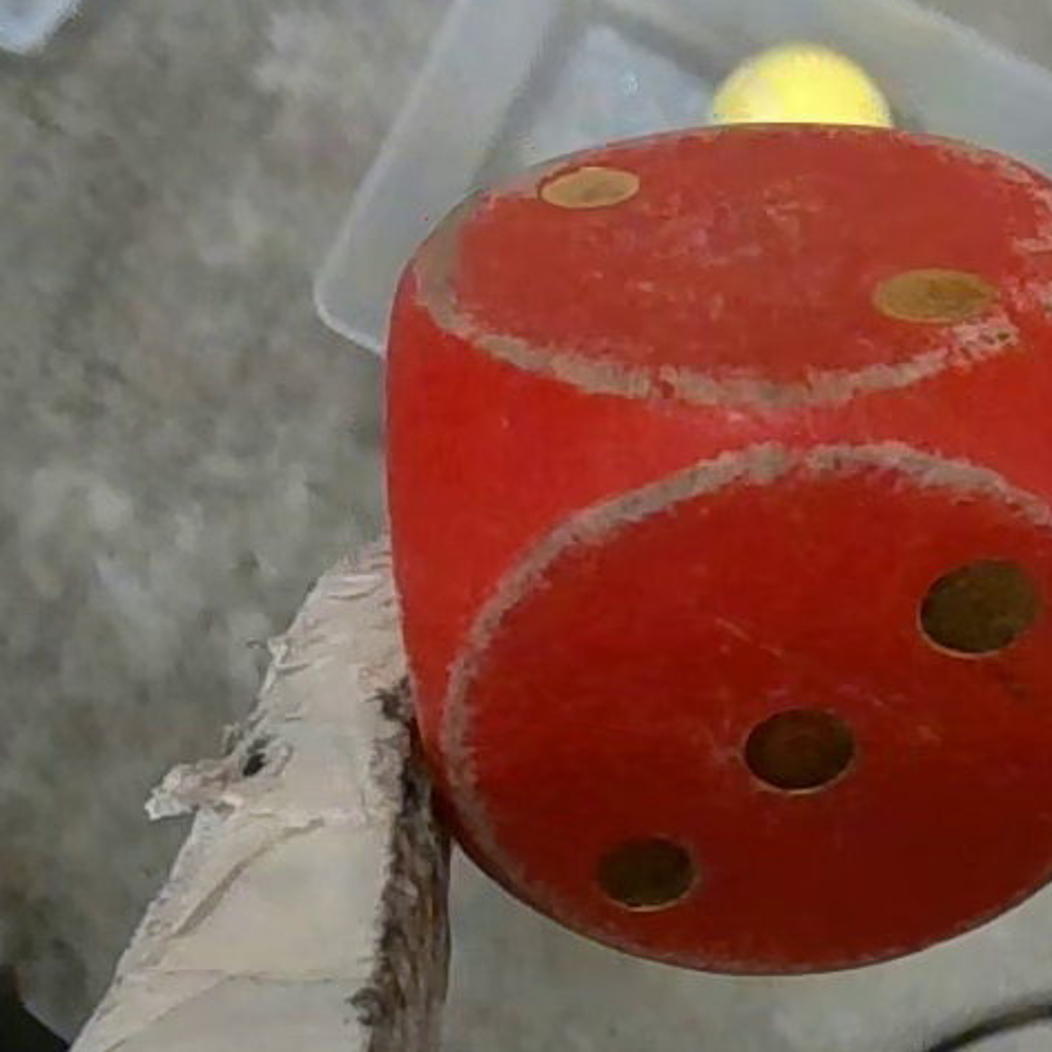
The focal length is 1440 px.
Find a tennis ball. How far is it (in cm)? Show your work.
Position in the image: (794, 83)
Edge pixels: (723, 83), (877, 85)
Span in the image = √((877 − 723)² + (85 − 83)²) = 154 px
Real span ≈ 5.3 cm
Distance = focal length × real span / span in the image = 1440 × 5.3 / 154 = 49.6 cm
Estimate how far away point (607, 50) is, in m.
0.528
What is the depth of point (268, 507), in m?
0.550
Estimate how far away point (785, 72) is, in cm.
47.9
